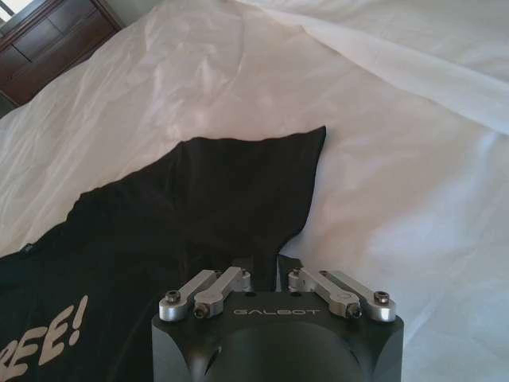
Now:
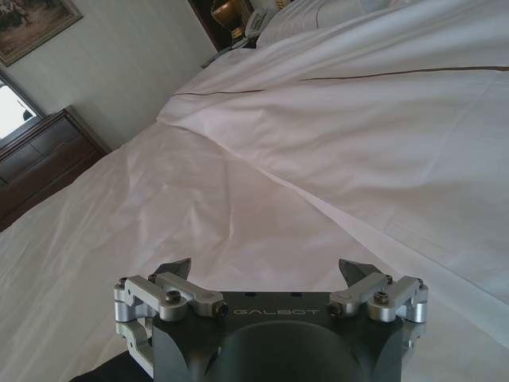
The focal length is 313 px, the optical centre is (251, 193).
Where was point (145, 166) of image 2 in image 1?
[161, 28]
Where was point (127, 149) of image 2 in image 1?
[146, 19]
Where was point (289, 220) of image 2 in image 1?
[296, 58]
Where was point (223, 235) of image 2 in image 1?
[232, 77]
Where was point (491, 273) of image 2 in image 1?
[471, 49]
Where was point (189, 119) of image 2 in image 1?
out of view
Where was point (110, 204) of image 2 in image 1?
[127, 67]
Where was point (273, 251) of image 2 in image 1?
[276, 82]
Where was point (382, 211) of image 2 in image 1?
[384, 18]
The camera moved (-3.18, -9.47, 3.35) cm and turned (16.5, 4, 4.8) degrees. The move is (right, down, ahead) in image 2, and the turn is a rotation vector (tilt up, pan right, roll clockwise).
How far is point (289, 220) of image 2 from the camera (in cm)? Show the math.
Same point in image 1: (296, 58)
Lens distortion: small
Without the rotation = (296, 58) rotated by (-16.5, -4, -4.8) degrees = (264, 154)
Disparity in y = 154 - 220 = -66 px
Pixels from centre = 154 - 193 = -39 px
Depth = (focal length × move down - pixels from centre × move ahead) / disparity = (313 × (-9.47) - (-39) × 3.35) / (-66) = (-2964.11 - (-130.65)) / (-66) = -2833.46 / (-66) = 42.9 cm
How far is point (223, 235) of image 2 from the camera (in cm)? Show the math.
Same point in image 1: (232, 77)
Lens distortion: small
Without the rotation = (232, 77) rotated by (-16.5, -4, -4.8) degrees = (206, 174)
Disparity in y = 174 - 235 = -61 px
Pixels from centre = 174 - 193 = -19 px
Depth = (focal length × move down - pixels from centre × move ahead) / disparity = (313 × (-9.47) - (-19) × 3.35) / (-61) = (-2964.11 - (-63.65)) / (-61) = -2900.46 / (-61) = 47.5 cm
